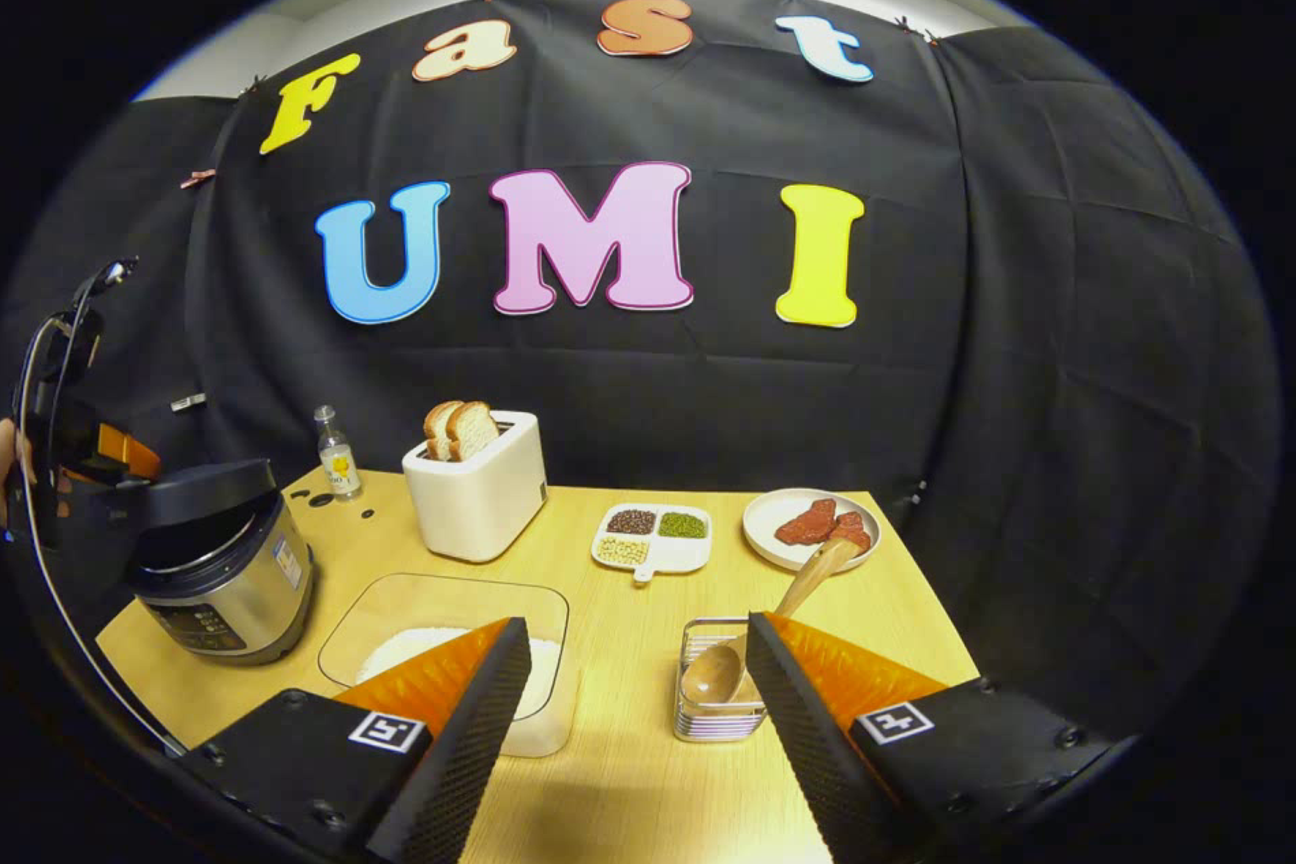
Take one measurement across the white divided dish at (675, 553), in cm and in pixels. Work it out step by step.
Actual size ≈ 16.8 cm
Opposite edges: (590, 544), (711, 544)
Size in the image = 711 − 590 = 121 px
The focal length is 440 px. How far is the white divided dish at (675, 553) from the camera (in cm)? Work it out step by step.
Depth = focal length × actual size / size in the image = 440 × 16.8 / 121 = 61.1 cm
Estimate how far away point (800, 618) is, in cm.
42.3
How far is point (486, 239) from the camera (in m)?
0.712
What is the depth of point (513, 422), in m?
0.655
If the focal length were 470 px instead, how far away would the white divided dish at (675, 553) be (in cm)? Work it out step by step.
Depth = focal length × actual size / size in the image = 470 × 16.8 / 121 = 65.3 cm
